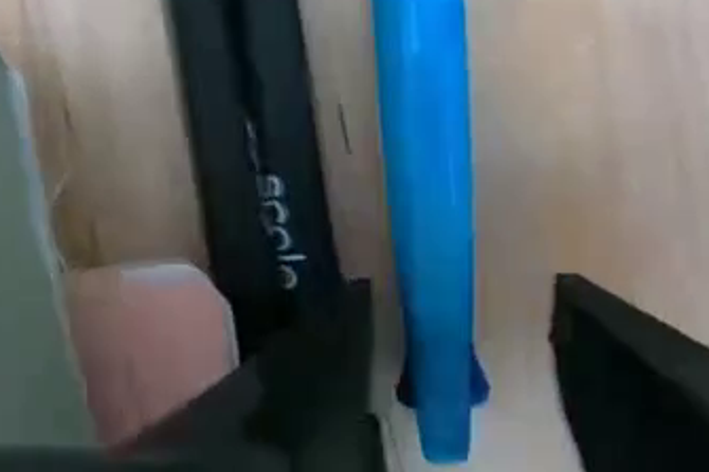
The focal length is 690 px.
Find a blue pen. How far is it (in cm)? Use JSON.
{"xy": [420, 117], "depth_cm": 10.0}
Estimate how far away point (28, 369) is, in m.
0.085
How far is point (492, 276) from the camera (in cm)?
12.0
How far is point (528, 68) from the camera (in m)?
0.116
